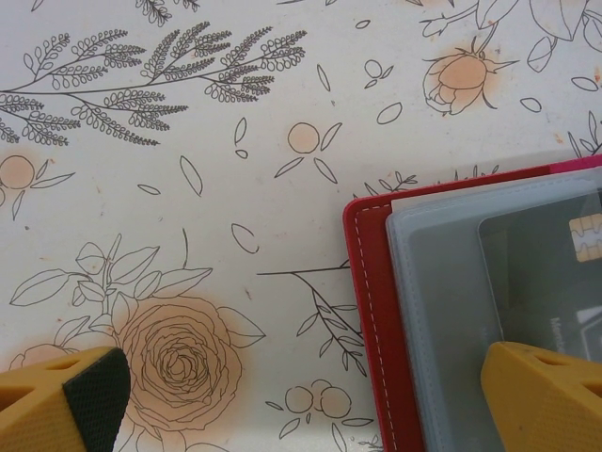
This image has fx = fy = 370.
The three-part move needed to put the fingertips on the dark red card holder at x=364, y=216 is 2 cm right, 3 cm up and 2 cm forward.
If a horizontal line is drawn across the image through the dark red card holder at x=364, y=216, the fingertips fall below it.
